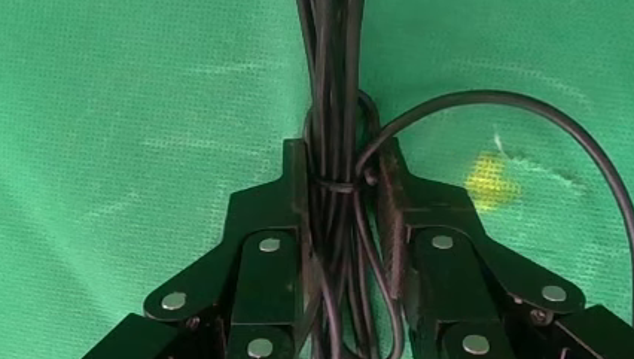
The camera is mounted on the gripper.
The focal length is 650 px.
[request] Verify: the surface at [604, 118] has smaller depth from the camera than the surface at [463, 328].
[reply] no
[request] Find the distance between the surface at [509, 203] and the surface at [444, 253].
[reply] 5.5 cm
[request] So is the surface at [411, 20] further from the camera than 40 cm, would you say?
[reply] no
[request] What's farther from the viewpoint: the surface at [494, 310] or the surface at [509, 203]?
[reply] the surface at [509, 203]
[request] does the surface at [444, 253] sit further than 23 cm away from the lens
[reply] no
[request] From the viewpoint of this shot, is the surface at [198, 140] under 33 cm away?
[reply] yes
[request] Length of the straight line joining the surface at [494, 310] and the surface at [463, 328]?
[reply] 0.7 cm
